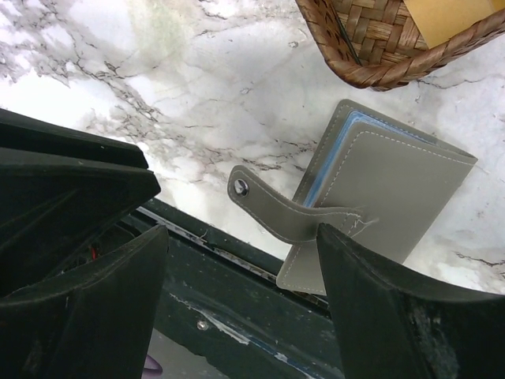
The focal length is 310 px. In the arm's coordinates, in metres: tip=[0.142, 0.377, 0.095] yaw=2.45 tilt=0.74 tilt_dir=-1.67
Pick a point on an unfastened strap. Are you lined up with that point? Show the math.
Unfastened strap: at (292, 221)
Going straight down, the gripper lands at: (298, 190)
Error right in the picture ≈ 0.022 m
Error up in the picture ≈ 0.006 m (as if seen from straight overhead; perspective puts the point's pixel below the landing spot)
Picture right, in the arm's axes = (cos(yaw), sin(yaw)) = (cos(2.45), sin(2.45)) = (-0.770, 0.638)
Picture up, in the arm's axes = (-sin(yaw), cos(yaw)) = (-0.638, -0.770)
Move = error right · picture right + error up · picture up = 0.022 · (-0.770, 0.638) + 0.006 · (-0.638, -0.770) = (-0.021, 0.009) m
Goal = tip + move = (0.142, 0.377) + (-0.021, 0.009) = (0.121, 0.386) m
Distance to move = √((-0.021)² + 0.009²) = 0.023 m
Lined up (within 0.02 m)? 0.023 ≥ 0.02, so no
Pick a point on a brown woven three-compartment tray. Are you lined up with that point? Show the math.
Brown woven three-compartment tray: at (372, 45)
Going straight down, the gripper lands at: (298, 190)
Error right in the picture ≈ 0.043 m
Error up in the picture ≈ 0.090 m
Picture right, in the arm's axes = (cos(yaw), sin(yaw)) = (cos(2.45), sin(2.45)) = (-0.770, 0.638)
Picture up, in the arm's axes = (-sin(yaw), cos(yaw)) = (-0.638, -0.770)
Move = error right · picture right + error up · picture up = 0.043 · (-0.770, 0.638) + 0.090 · (-0.638, -0.770) = (-0.091, -0.042) m
Goal = tip + move = (0.142, 0.377) + (-0.091, -0.042) = (0.051, 0.335) m
Distance to move = √((-0.091)² + (-0.042)²) = 0.100 m
Lined up (within 0.02 m)? 0.100 ≥ 0.02, so no
